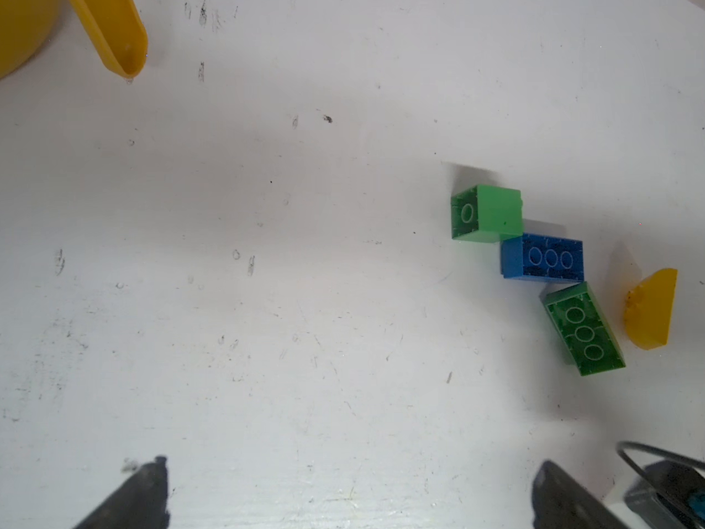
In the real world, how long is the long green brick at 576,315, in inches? Roughly 2.7in at its longest.
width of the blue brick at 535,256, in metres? 0.033m
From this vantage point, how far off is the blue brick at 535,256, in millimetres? I'd say 287mm.
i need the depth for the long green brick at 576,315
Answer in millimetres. Roughly 294mm.
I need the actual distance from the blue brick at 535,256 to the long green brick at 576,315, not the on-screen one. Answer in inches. I'd say 2.3in.
